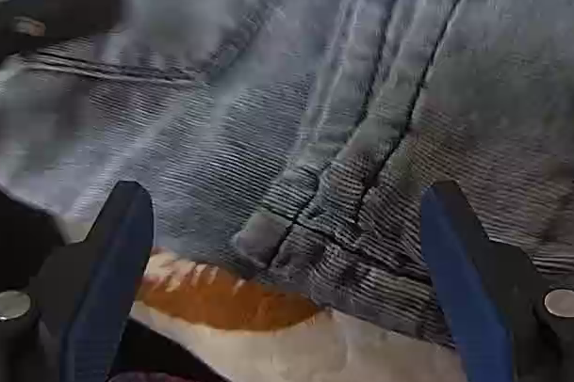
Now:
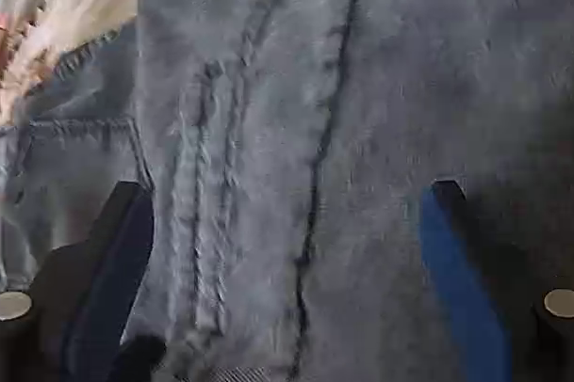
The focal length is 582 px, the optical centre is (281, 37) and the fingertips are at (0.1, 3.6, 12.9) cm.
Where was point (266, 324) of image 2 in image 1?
[531, 116]
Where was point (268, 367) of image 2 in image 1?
[533, 171]
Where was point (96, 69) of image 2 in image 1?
out of view
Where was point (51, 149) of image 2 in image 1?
out of view
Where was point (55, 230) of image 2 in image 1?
out of view
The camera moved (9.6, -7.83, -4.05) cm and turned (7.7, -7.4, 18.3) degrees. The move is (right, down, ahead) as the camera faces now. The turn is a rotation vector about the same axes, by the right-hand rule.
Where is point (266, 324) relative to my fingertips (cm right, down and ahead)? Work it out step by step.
In image 1: (531, 116)
Lens distortion: significant, but it mostly cancels in the depth
With the camera's turn undone = (531, 116) rotated by (-7.7, 7.4, -18.3) degrees = (657, 101)
Shift in x = 657 - 266 = 391 px
Pixels from centre = 657 - 281 = 376 px
Depth = (focal length × move right - pixels from centre × move ahead) / shift = (582 × 9.6 - 376 × (-4.05)) / 391 = (5587.2 - (-1522.8)) / 391 = 7110 / 391 = 18.2 cm
Right of the camera ≈ -0.5 cm
Down from the camera ≈ 9.8 cm
Offset = (right, down, depth) - fingertips = (-0.5, 9.8, 18.2) - (0.1, 3.6, 12.9) = (-0.6, 6.2, 5.3) cm
Between the fingers? no
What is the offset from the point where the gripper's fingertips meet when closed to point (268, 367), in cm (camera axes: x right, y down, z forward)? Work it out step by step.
In image 1: (533, 171)
Lens distortion: significant, but it mostly cancels in the depth
With the camera's turn undone = (533, 171) rotated by (-7.7, 7.4, -18.3) degrees = (684, 159)
Shift in x = 684 - 268 = 416 px
Pixels from centre = 684 - 281 = 403 px
Depth = (focal length × move right - pixels from centre × move ahead) / shift = (582 × 9.6 - 403 × (-4.05)) / 416 = (5587.2 - (-1632.15)) / 416 = 7219.35 / 416 = 17.4 cm
Right of the camera ≈ -0.4 cm
Down from the camera ≈ 11.2 cm
Offset = (right, down, depth) - fingertips = (-0.4, 11.2, 17.4) - (0.1, 3.6, 12.9) = (-0.5, 7.6, 4.5) cm
Between the fingers? no
